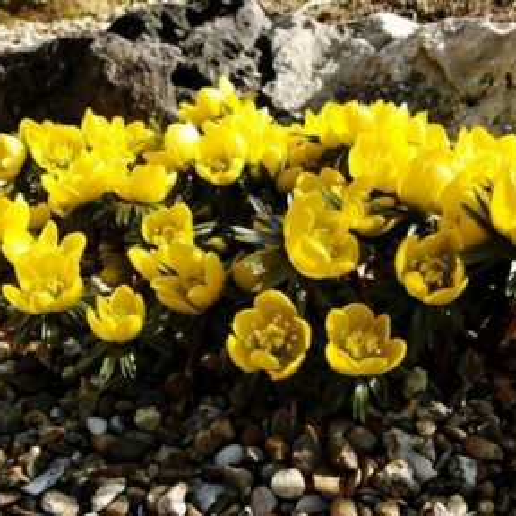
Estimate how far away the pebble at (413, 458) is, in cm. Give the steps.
Edge pixels: (388, 430), (436, 476)
Actual size: about 2.8 cm
Size in the image = sqrt((436 - 388)^2 + (476 - 430)^2) = 66 px
Focal length: about 1340 px
Distance = focal length * actual size / size in the image = 1340 * 2.8 / 66 = 56.8 cm
